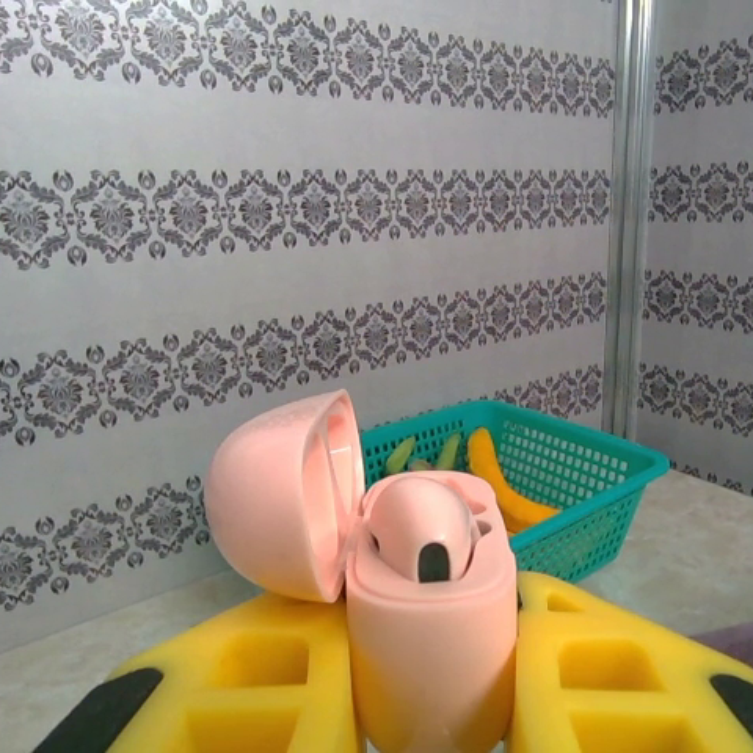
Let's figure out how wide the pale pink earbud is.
13 millimeters

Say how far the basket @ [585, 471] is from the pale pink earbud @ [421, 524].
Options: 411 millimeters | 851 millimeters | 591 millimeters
591 millimeters

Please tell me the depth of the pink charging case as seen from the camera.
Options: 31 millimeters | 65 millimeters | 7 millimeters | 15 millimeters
65 millimeters

